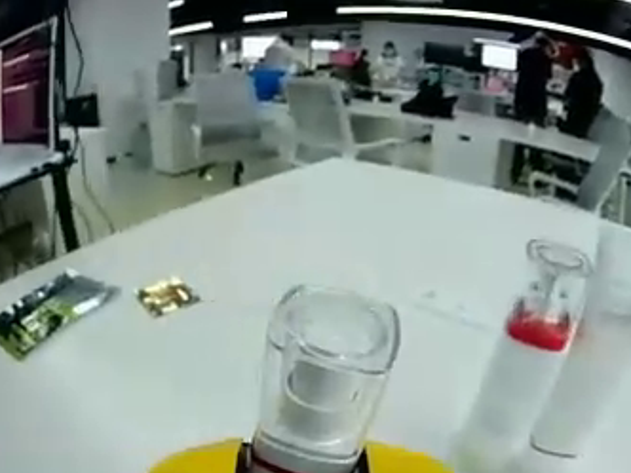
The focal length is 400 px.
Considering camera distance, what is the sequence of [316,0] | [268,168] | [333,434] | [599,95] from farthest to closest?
[316,0] → [599,95] → [268,168] → [333,434]

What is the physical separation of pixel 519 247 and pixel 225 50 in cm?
539.9

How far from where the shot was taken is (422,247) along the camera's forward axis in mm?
589

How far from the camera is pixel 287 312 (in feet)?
0.30

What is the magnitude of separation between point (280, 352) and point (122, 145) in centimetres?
469.0

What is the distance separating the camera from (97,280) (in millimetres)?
466

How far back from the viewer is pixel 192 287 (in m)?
0.46

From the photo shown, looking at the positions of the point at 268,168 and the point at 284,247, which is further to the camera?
the point at 268,168

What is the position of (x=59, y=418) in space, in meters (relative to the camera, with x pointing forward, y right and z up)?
(0.257, -0.210, -0.148)

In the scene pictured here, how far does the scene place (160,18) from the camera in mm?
4023

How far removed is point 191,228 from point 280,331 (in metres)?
0.58

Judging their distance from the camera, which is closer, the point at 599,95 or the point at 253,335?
the point at 253,335

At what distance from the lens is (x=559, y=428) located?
0.20 metres

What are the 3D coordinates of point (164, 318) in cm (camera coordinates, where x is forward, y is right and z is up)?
(40.1, -16.0, -8.6)

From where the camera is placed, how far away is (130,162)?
403.4cm

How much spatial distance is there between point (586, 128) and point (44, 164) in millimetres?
3994

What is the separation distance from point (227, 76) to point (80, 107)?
7.456ft

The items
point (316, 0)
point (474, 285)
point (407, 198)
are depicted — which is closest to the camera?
point (474, 285)

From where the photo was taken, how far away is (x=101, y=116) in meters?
3.87

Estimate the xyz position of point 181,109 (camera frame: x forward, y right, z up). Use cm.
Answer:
(316.8, -112.2, 109.4)

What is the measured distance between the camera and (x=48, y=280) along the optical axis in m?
0.46

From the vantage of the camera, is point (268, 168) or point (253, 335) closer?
point (253, 335)

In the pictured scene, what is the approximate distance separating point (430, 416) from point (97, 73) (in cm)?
463.9
